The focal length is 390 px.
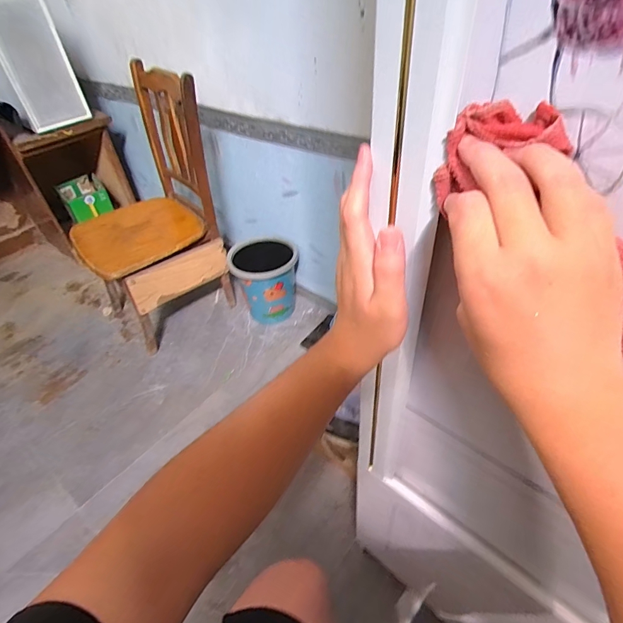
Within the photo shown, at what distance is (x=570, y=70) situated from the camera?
0.724ft

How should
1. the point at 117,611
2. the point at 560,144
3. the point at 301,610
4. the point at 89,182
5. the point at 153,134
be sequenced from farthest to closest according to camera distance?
the point at 89,182 → the point at 153,134 → the point at 301,610 → the point at 117,611 → the point at 560,144

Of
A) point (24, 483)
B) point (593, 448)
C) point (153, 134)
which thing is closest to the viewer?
point (593, 448)

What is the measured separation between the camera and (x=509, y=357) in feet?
0.744

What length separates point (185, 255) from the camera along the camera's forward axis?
52.59 inches

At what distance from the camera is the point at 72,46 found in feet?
5.564

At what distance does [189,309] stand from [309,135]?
83.9 cm

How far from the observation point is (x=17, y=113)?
1541mm

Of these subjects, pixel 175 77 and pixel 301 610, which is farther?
pixel 175 77

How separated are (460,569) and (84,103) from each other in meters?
2.102

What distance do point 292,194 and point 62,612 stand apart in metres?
1.286

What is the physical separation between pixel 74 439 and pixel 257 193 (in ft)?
3.399

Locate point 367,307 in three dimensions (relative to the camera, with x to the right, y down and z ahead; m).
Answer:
(0.046, -0.003, 0.322)

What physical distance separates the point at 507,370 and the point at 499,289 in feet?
0.160

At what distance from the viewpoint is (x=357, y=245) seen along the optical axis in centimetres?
32.0

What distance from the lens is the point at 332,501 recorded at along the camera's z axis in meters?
1.055

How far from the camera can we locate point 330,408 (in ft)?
1.205

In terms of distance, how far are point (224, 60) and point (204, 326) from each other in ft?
3.019

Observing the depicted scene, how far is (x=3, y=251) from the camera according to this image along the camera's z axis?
1.816m

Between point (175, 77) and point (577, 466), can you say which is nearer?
point (577, 466)

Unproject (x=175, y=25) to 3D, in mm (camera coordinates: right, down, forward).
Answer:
(-454, -956, 1312)

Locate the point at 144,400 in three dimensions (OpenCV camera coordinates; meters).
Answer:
(-0.558, 0.297, 1.307)

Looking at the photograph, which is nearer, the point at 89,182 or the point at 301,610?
the point at 301,610
